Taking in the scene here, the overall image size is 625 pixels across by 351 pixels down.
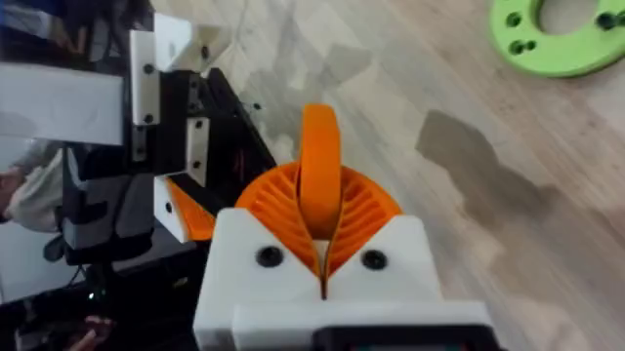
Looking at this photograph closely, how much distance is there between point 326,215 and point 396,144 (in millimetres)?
194

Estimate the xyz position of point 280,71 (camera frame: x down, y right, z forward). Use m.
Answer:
(-0.127, -0.046, 0.458)

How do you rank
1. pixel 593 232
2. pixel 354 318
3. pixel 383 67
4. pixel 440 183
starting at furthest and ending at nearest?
1. pixel 383 67
2. pixel 440 183
3. pixel 593 232
4. pixel 354 318

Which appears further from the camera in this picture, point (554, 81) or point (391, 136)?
point (391, 136)

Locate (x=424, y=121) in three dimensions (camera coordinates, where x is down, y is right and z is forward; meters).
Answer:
(-0.045, 0.098, 0.328)

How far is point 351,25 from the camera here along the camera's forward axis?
0.375 metres

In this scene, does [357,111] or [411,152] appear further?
[357,111]

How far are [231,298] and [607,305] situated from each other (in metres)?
0.261

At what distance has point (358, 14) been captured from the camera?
0.368m

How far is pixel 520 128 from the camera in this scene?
274 millimetres

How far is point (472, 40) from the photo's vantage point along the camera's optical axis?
0.961 ft

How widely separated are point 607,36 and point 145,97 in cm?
32.2

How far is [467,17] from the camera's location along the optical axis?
0.966 ft

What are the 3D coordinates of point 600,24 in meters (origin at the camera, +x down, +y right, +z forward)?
(-0.090, 0.175, 0.221)

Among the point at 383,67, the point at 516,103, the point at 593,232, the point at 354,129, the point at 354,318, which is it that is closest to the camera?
the point at 354,318

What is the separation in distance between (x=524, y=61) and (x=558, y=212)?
0.112 meters

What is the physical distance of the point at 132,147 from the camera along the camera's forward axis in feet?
1.006

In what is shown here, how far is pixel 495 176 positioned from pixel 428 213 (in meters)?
0.069

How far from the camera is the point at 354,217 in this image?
0.170 metres

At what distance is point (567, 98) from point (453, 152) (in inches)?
3.55

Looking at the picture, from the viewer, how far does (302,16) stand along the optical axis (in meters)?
0.423

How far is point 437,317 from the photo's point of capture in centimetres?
11.6

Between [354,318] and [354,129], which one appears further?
[354,129]
